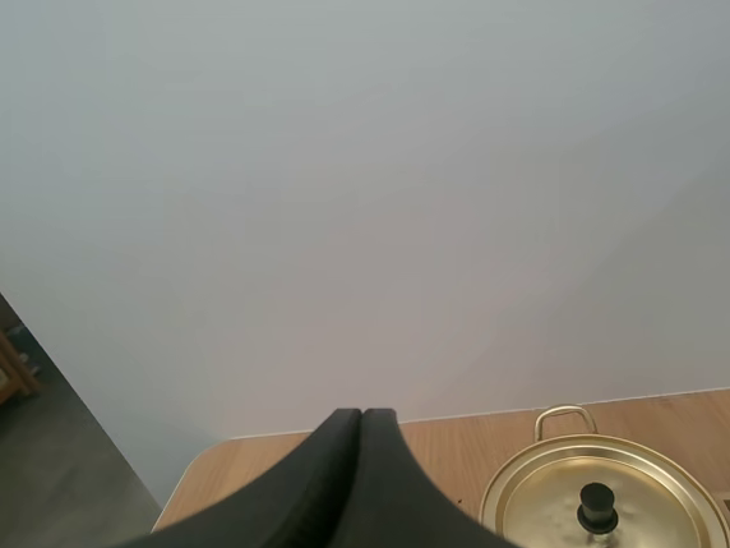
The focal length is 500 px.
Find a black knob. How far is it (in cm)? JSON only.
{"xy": [596, 511], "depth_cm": 33.7}
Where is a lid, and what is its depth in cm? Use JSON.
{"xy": [622, 533], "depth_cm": 34.3}
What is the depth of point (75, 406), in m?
2.052
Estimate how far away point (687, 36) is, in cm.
37.8
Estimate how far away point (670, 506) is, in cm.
36.0
